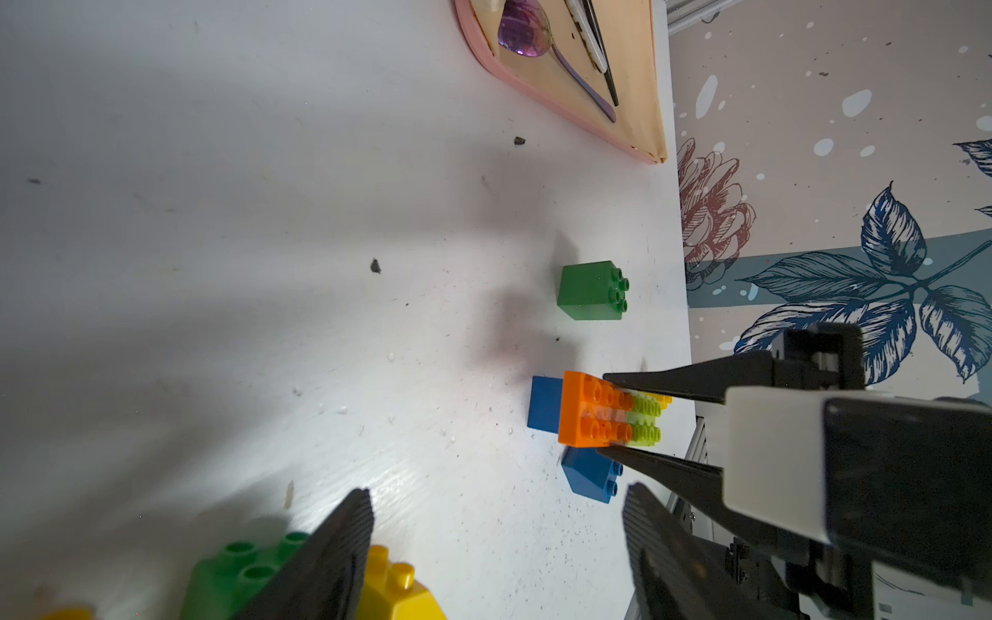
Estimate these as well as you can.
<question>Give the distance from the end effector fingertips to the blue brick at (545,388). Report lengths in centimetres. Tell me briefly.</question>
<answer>roughly 13.9cm</answer>
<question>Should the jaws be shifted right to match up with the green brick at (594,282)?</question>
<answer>Yes.</answer>
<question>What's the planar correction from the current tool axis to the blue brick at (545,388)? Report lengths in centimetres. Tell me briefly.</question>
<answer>You'd move 3.4cm to the right and 6.3cm down.</answer>
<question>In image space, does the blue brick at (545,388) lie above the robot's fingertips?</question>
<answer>Yes.</answer>
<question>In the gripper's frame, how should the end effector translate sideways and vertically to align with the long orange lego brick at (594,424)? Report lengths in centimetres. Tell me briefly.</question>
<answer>You'd move 5.1cm to the right and 4.4cm down.</answer>
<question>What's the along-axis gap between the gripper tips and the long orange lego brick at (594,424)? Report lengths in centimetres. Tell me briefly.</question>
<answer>7.0cm.</answer>
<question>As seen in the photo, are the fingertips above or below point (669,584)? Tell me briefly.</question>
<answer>In the photo, the fingertips are above point (669,584).</answer>
